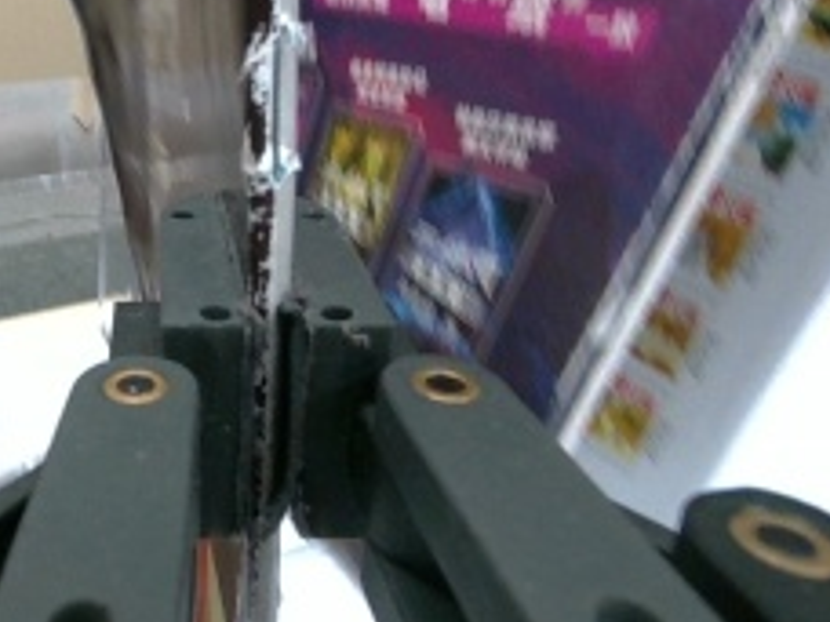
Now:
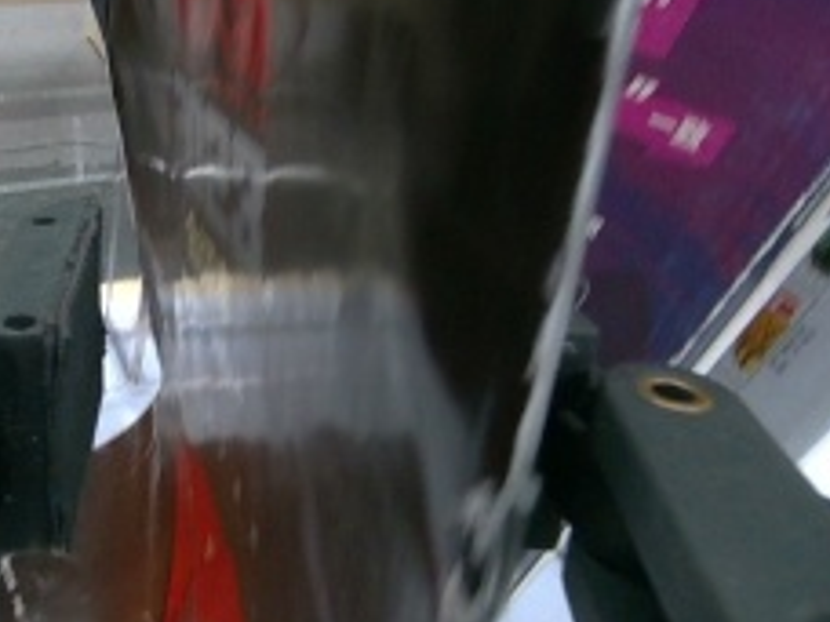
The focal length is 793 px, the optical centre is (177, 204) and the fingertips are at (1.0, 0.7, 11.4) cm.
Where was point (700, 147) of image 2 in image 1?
[634, 41]
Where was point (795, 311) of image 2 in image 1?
[753, 216]
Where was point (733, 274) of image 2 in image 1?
[675, 143]
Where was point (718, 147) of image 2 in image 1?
[648, 36]
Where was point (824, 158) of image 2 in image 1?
[738, 18]
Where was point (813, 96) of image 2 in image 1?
out of view
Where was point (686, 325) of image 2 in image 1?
[641, 198]
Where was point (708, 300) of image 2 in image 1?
[657, 171]
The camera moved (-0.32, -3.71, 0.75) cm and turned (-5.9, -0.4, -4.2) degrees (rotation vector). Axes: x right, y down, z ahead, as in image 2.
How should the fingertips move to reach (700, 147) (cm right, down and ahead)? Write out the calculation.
In image 1: (634, 41)
Lens distortion: small
Corrected for the turn = (634, 41) rotated by (5.9, 0.4, 4.2) degrees = (667, -11)
Shift in y = -11 - 147 = -158 px
Pixels from centre = -11 - 204 = -215 px
Depth = (focal length * move down - pixels from centre * move ahead) / shift = (793 * (-3.71) - (-215) * 0.75) / (-158) = (-2942.03 - (-161.25)) / (-158) = -2780.78 / (-158) = 17.6 cm
Right of the camera ~ 11.8 cm
Down from the camera ~ -1.3 cm
Offset = (right, down, depth) - fingertips = (11.8, -1.3, 17.6) - (1.0, 0.7, 11.4) = (10.8, -2.0, 6.2) cm
If I closed now, would that point be between the fingertips? no
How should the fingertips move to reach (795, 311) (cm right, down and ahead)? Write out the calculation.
In image 1: (753, 216)
Lens distortion: small
Corrected for the turn = (753, 216) rotated by (5.9, 0.4, 4.2) degrees = (763, 177)
Shift in y = 177 - 311 = -134 px
Pixels from centre = 177 - 204 = -27 px
Depth = (focal length * move down - pixels from centre * move ahead) / shift = (793 * (-3.71) - (-27) * 0.75) / (-134) = (-2942.03 - (-20.25)) / (-134) = -2921.78 / (-134) = 21.8 cm
Right of the camera ~ 17.2 cm
Down from the camera ~ 3.0 cm
Offset = (right, down, depth) - fingertips = (17.2, 3.0, 21.8) - (1.0, 0.7, 11.4) = (16.2, 2.3, 10.4) cm
If I closed now, would that point be between the fingertips? no
